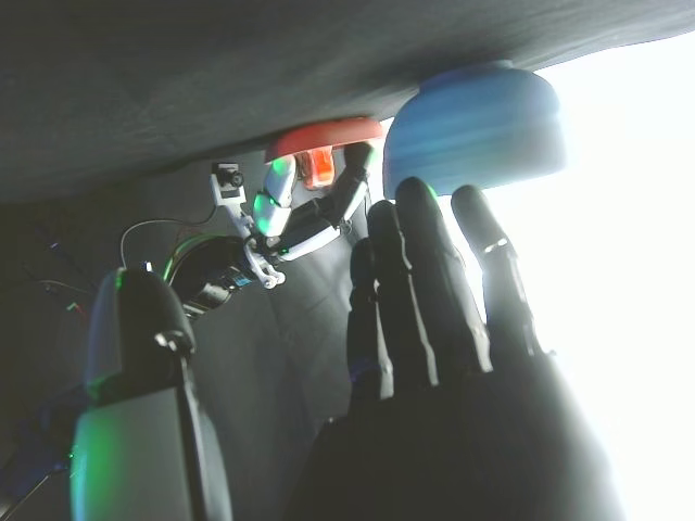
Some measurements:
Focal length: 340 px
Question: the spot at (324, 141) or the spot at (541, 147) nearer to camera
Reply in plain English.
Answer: The spot at (541, 147) is closer.

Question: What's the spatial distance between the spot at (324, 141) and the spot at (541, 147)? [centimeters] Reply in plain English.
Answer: Roughly 20.5 cm.

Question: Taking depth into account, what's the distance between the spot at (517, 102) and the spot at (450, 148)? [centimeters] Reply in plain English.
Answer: I'd say 4.6 cm.

